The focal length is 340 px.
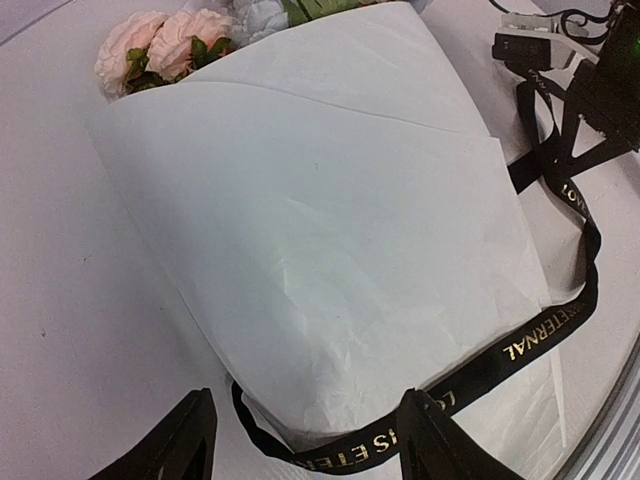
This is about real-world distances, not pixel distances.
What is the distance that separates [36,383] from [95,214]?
0.427 feet

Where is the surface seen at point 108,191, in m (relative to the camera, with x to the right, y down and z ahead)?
(-0.147, -0.031, 0.216)

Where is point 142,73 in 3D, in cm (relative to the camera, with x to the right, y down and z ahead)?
(-13.1, -12.4, 22.1)

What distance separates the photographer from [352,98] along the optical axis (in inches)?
7.41

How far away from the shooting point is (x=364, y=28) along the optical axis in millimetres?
203

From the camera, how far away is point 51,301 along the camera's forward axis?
186mm

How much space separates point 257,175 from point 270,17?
122 mm

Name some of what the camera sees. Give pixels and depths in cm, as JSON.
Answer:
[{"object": "ribbon", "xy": [545, 325], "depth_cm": 17.5}]

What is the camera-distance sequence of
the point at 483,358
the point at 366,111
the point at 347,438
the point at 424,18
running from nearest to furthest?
the point at 347,438
the point at 483,358
the point at 366,111
the point at 424,18

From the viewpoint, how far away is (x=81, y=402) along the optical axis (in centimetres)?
16.8

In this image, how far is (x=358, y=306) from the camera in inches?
6.13

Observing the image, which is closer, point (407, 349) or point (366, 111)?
point (407, 349)

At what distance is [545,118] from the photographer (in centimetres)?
29.7

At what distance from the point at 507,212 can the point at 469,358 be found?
9.9 centimetres

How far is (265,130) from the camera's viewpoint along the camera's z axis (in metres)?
0.163

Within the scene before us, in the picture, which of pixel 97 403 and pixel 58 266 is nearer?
pixel 97 403

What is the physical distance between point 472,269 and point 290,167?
0.120 metres

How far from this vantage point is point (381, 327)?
156 mm
